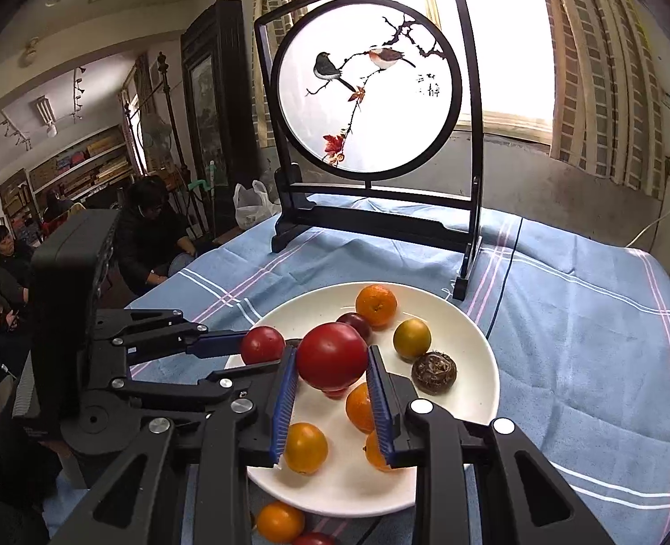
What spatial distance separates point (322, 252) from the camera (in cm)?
47.6

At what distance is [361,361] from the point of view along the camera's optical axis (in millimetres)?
113

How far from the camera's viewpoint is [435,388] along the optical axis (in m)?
0.22

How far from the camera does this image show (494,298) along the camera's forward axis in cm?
32.4

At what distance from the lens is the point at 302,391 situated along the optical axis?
0.25 meters

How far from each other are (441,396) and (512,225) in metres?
0.41

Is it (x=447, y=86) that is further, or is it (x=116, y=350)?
(x=447, y=86)

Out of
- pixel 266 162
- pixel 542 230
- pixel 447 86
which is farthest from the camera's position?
pixel 266 162

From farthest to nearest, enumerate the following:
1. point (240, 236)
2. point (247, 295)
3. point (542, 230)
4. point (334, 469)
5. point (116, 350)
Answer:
1. point (240, 236)
2. point (542, 230)
3. point (247, 295)
4. point (334, 469)
5. point (116, 350)

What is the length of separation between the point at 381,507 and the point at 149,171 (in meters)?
3.68

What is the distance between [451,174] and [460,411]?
3.220 feet

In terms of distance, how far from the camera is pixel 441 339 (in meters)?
0.27

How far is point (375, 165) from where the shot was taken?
39.4cm

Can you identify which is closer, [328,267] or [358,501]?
[358,501]

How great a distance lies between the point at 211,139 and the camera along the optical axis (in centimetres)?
147.6

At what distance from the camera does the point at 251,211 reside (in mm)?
1250

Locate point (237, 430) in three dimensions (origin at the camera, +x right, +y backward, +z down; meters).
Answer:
(-0.027, -0.063, 0.043)

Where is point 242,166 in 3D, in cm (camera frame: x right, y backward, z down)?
(-54.4, -150.7, -63.5)

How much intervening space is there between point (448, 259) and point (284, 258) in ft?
0.90

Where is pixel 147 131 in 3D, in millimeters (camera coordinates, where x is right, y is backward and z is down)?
(-1522, -1675, -1173)

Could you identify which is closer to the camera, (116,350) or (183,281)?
(116,350)

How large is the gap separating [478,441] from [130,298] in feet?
8.51

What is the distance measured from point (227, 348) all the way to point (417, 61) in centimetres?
39.1
